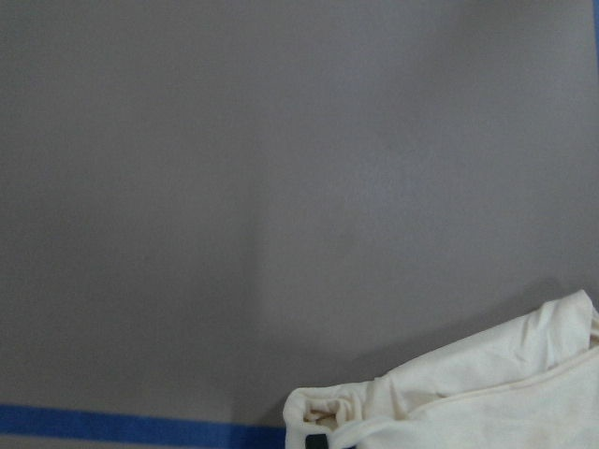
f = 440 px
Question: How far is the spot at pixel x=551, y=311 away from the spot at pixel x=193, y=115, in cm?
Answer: My estimate is 20.4 cm.

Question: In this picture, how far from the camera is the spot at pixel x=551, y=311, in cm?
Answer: Depth: 22.3 cm.

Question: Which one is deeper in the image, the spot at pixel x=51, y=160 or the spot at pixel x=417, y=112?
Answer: I think the spot at pixel x=417, y=112.

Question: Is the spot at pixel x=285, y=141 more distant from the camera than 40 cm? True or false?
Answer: False

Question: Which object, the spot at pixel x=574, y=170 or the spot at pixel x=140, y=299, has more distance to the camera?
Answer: The spot at pixel x=574, y=170 is the farther one.

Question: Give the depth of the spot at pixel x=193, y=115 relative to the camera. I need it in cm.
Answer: Its depth is about 20.5 cm.

